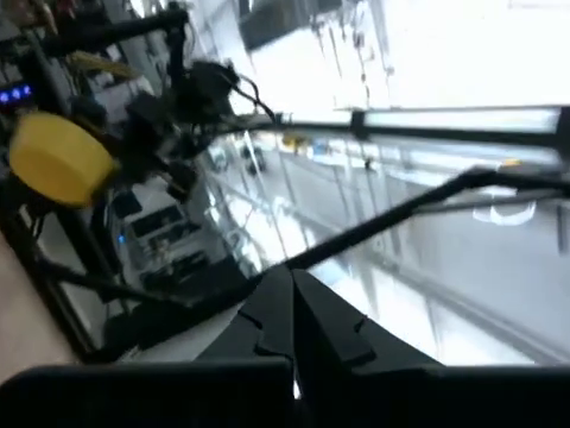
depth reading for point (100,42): 1025 mm.
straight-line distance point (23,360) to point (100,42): 865 mm.
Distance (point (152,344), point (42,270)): 265 mm.
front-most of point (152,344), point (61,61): Point (152,344).
